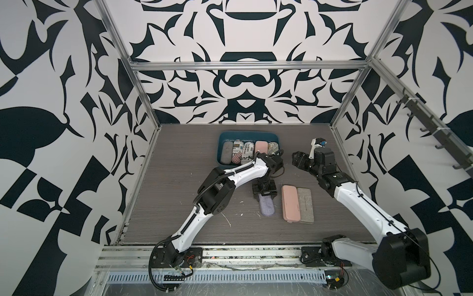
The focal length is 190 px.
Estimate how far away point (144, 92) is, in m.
1.06
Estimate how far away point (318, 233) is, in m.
0.82
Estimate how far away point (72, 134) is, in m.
0.64
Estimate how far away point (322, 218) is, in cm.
87.0
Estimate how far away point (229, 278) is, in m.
0.71
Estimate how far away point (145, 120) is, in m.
1.14
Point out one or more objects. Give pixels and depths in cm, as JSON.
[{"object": "grey felt flat glasses case", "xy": [306, 215], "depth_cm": 83.6}, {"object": "aluminium frame back crossbar", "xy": [359, 64], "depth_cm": 94.4}, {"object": "white slotted cable duct", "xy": [287, 275], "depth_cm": 72.1}]
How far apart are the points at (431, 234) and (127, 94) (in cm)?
141.0
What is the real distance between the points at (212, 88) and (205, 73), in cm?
10.2
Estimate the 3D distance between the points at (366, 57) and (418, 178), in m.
0.61
